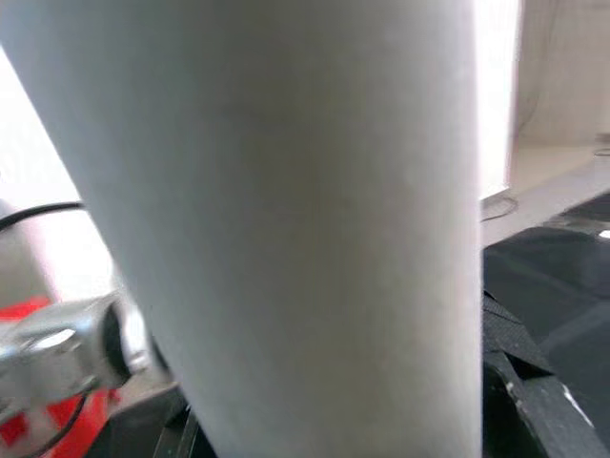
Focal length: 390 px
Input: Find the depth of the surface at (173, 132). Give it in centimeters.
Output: Around 4.2 cm.
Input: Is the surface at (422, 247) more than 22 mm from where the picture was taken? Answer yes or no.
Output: Yes.
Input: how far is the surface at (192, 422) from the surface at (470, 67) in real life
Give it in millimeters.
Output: Around 68 mm.
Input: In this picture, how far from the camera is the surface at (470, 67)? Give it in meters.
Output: Around 0.049 m.
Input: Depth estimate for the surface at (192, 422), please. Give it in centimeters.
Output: Around 6.5 cm.
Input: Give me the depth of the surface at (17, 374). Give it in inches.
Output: Around 8.8 in.
